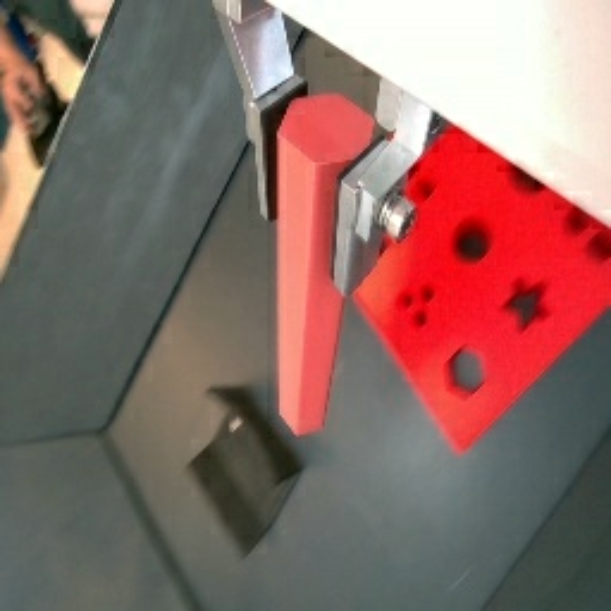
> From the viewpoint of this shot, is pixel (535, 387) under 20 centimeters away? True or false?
false
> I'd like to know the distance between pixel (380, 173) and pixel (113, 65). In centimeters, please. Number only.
51.4
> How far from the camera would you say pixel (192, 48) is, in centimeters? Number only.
50.3
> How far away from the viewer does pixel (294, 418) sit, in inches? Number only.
8.4
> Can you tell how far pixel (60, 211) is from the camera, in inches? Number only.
20.6
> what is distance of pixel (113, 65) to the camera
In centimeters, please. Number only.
49.1
